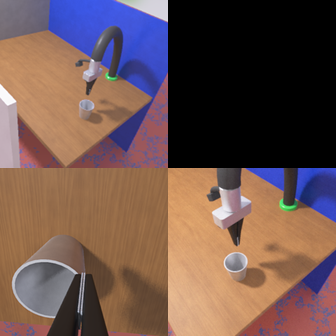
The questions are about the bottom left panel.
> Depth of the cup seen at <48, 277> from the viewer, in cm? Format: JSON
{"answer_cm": 26.7}
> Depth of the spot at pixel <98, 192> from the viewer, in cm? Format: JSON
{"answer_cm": 23.6}
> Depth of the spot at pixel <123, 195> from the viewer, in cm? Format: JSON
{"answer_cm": 23.5}
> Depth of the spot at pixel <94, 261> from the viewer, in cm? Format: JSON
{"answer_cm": 28.7}
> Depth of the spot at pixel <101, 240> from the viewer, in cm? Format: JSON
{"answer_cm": 26.9}
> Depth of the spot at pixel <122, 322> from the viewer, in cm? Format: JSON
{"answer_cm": 34.5}
